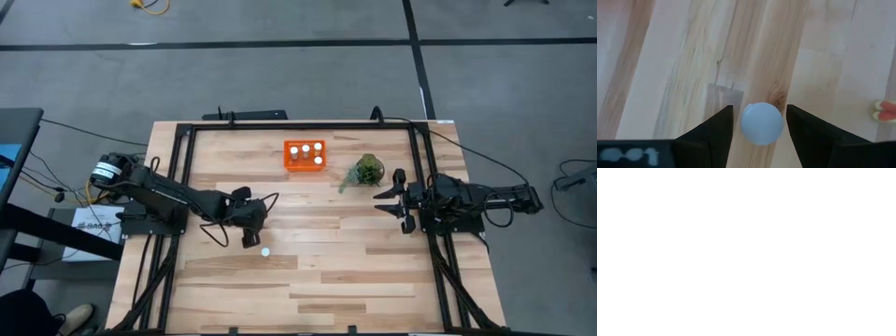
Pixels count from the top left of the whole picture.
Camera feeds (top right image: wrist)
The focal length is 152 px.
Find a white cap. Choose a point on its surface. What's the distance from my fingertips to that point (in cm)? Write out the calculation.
Where the fingertips would meet: at (761, 111), depth: about 11.0 cm
White cap: at (761, 123), depth: about 9.3 cm
Ahead = object depth - fingertip depth = 9.3 - 11.0 = -1.7 cm
Right of the fingertips: about -0.2 cm
Down from the fingertips: about 0.4 cm
Straight-line distance = sqrt(ahead^2 + right^2 + down^2) = sqrt((-1.7)^2 + (-0.2)^2 + 0.4^2) = 1.8 cm
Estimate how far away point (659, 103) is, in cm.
16.7
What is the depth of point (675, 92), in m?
0.166
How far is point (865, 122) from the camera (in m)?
0.142
